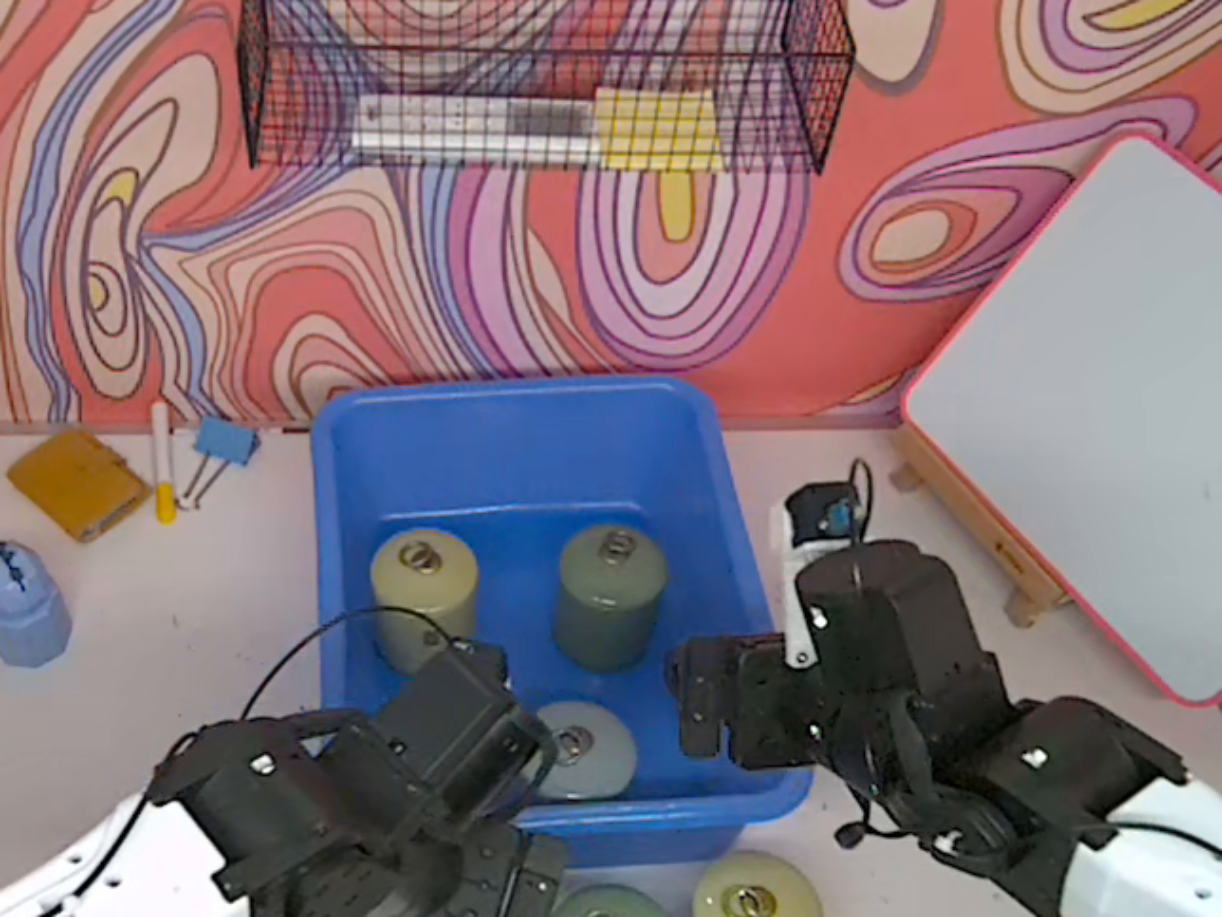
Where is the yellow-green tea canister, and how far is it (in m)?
(756, 916), 0.836 m
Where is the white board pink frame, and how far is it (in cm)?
(1202, 435), 114.3 cm
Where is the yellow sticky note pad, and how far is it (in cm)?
(84, 488), 117.3 cm
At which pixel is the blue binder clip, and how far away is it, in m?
(221, 443), 1.207 m
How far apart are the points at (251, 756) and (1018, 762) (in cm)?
30.8
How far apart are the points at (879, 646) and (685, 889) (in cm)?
30.9
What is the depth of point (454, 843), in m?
0.667
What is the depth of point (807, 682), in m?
0.705
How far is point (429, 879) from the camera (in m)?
0.623
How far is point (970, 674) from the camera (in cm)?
60.2
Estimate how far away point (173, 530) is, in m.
1.164
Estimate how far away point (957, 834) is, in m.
0.563
